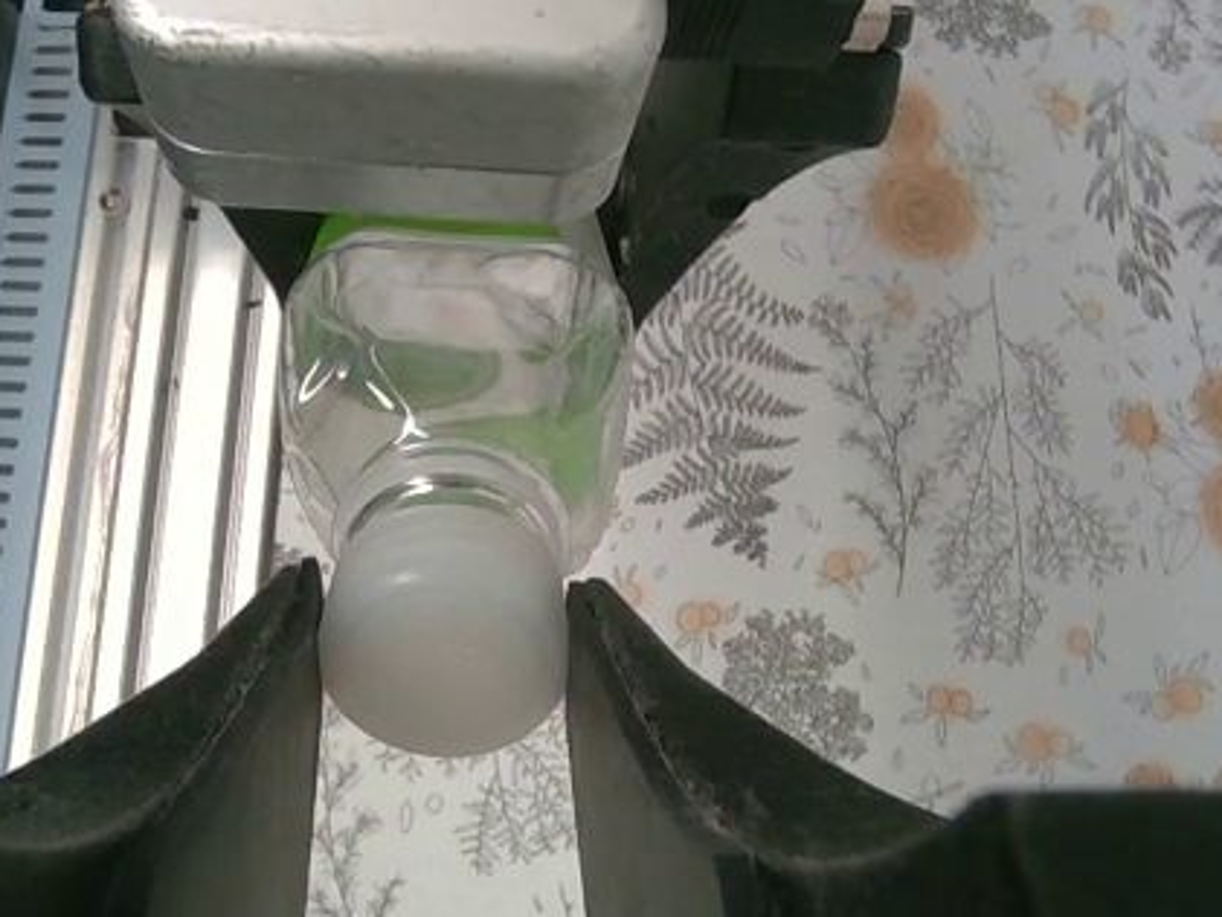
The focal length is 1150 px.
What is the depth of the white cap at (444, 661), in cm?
14.8
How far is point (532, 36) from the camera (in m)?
0.083
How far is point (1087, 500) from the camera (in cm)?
44.1
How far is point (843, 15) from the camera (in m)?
0.091
